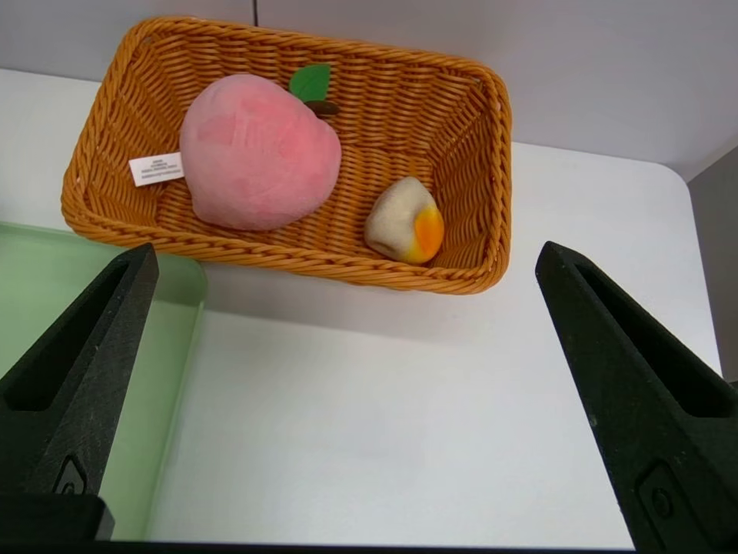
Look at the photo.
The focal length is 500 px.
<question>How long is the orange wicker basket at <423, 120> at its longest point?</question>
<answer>12 inches</answer>
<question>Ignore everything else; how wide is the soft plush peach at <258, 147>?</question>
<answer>5 inches</answer>
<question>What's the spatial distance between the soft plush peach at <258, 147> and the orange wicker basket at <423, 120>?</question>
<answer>6 inches</answer>
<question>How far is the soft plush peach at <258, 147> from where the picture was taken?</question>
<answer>13 inches</answer>
